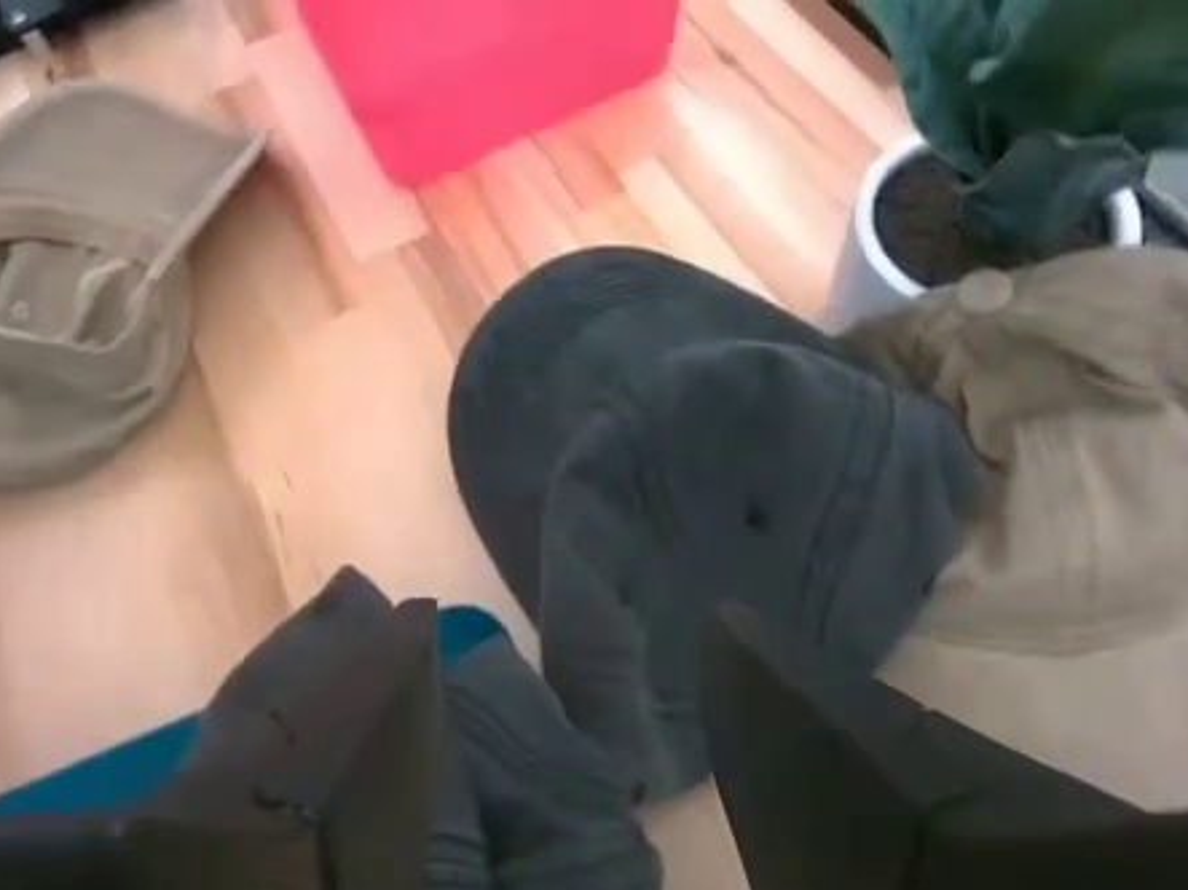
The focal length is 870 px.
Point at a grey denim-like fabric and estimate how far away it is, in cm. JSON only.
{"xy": [701, 467], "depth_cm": 30.6}
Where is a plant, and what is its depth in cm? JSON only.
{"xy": [1057, 84], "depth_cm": 20.7}
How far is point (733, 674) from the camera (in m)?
0.096
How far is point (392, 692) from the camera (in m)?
0.076
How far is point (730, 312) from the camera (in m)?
0.337
